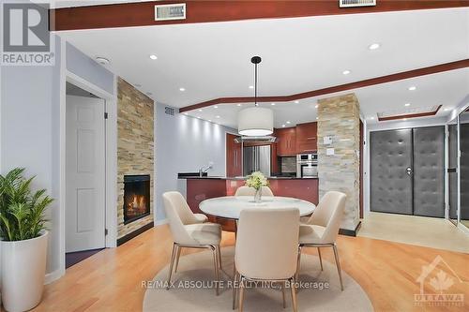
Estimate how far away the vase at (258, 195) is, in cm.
263.4
